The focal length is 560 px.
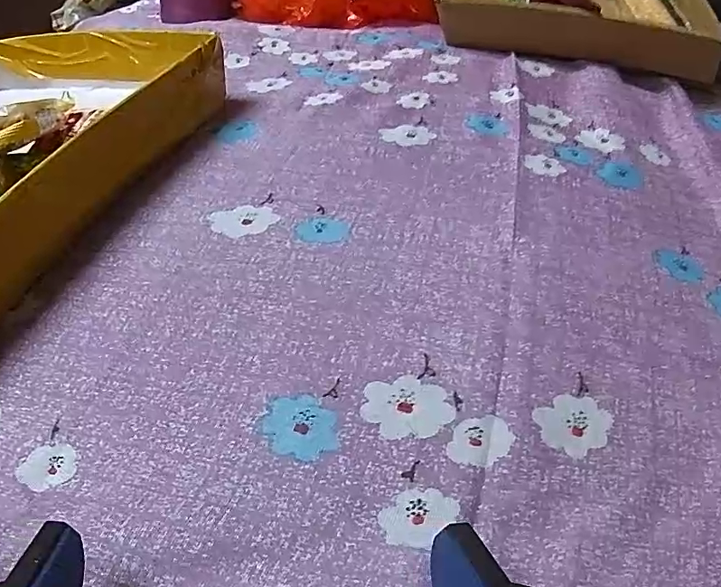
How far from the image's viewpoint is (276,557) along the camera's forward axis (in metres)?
0.123

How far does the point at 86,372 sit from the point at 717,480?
0.204 meters

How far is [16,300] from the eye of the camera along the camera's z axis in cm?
18.4

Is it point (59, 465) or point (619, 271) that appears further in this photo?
point (619, 271)

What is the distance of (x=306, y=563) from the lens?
12.2 centimetres

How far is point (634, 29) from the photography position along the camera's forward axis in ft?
1.000

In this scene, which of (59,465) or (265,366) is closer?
(59,465)

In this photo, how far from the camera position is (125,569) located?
116mm

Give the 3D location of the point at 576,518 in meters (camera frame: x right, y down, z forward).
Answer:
(0.060, 0.056, 0.132)

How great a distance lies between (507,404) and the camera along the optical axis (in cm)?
15.8

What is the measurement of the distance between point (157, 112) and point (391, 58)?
168 millimetres

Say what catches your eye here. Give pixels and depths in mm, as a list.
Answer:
- tabletop [331,302]: 187 mm
- box [584,26]: 315 mm

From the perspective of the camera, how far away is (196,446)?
0.145 metres

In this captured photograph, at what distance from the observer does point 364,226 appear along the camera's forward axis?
217 millimetres

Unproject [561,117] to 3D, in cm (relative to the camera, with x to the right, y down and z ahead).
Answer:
(11.7, -10.2, 29.4)

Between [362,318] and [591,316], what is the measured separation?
0.081m

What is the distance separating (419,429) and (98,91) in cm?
30.2

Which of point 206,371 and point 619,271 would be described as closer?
point 206,371
